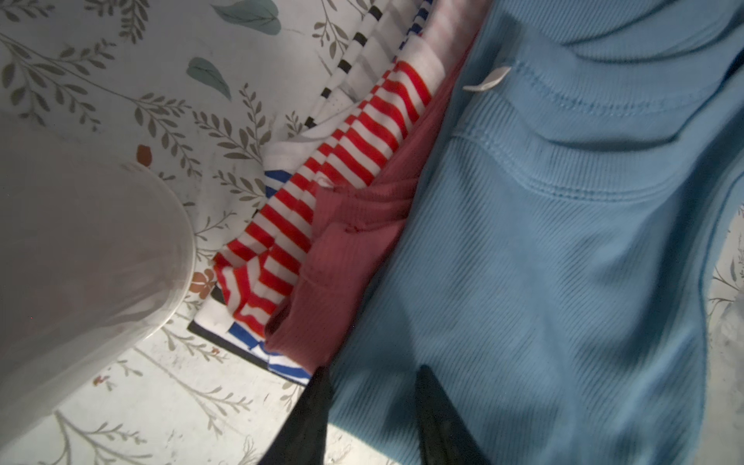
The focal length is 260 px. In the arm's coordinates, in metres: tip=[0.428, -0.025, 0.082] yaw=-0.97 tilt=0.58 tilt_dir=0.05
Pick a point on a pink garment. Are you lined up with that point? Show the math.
Pink garment: at (314, 338)
Spot straight below the gripper: (372, 379)
Error right in the picture ≈ -0.021 m
Error up in the picture ≈ 0.016 m
Picture right, in the arm's axes = (cos(yaw), sin(yaw)) = (cos(-0.97), sin(-0.97)) = (0.565, -0.825)
Picture up, in the arm's axes = (-sin(yaw), cos(yaw)) = (0.825, 0.565)
Move = error right × picture right + error up × picture up = -0.021 × (0.565, -0.825) + 0.016 × (0.825, 0.565) = (0.001, 0.026) m
New position = tip + move = (0.428, -0.025) + (0.001, 0.026) = (0.429, 0.001) m
Distance to move = √(0.001² + 0.026²) = 0.026 m
Lined up (within 0.02 m)? 0.026 ≥ 0.02, so no
